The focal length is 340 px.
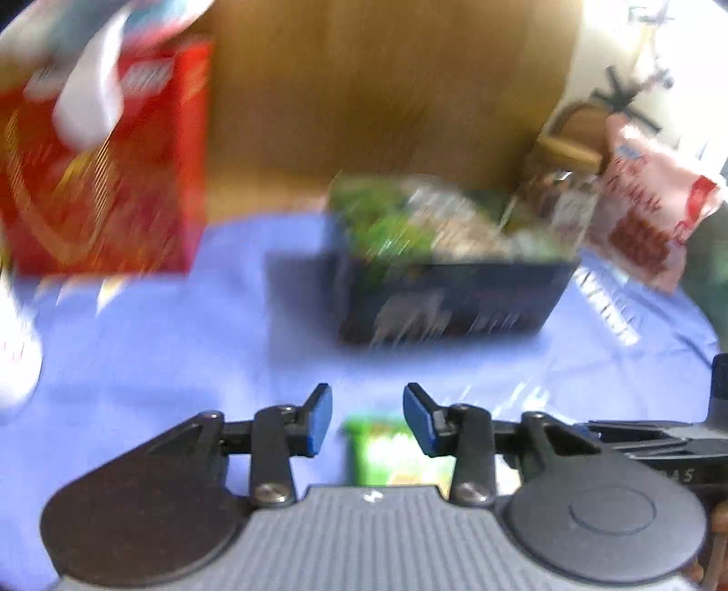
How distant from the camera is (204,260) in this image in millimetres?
280

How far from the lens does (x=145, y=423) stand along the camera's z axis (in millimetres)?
165

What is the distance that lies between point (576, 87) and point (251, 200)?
459 mm

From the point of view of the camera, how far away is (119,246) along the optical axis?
0.224m

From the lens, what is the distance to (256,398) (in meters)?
0.200

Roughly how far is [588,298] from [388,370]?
29.3cm

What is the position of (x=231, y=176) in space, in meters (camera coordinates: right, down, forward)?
(-0.157, -0.151, 0.333)

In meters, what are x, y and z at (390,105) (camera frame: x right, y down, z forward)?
(0.019, -0.224, 0.318)

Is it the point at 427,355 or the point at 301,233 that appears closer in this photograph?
the point at 427,355

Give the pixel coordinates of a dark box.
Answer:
(450,294)

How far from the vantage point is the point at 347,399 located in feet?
0.703

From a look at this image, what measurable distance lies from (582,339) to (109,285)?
1.480 feet

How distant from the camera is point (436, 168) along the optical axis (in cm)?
39.5

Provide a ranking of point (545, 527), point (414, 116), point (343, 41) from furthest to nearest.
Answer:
point (414, 116) > point (343, 41) > point (545, 527)

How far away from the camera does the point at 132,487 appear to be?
5.2 centimetres

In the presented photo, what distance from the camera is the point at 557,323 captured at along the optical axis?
1.032ft

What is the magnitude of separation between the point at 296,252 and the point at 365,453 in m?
0.197

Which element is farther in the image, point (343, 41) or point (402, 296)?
point (343, 41)

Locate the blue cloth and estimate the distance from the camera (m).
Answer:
(182,345), 0.211 m
